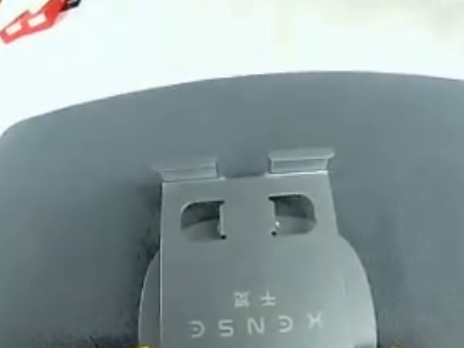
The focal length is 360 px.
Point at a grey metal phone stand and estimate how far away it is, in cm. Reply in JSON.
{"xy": [257, 311], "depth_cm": 10.2}
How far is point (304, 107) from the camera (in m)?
0.154
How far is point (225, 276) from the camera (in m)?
0.106
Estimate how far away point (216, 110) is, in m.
0.154
